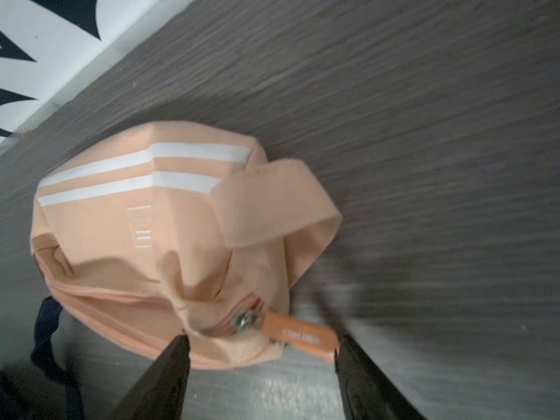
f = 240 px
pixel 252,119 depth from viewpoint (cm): 12.7
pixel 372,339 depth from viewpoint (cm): 10.9
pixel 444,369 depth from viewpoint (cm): 9.8
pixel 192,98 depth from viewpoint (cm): 14.6
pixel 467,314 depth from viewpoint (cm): 9.4
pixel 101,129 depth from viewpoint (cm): 19.6
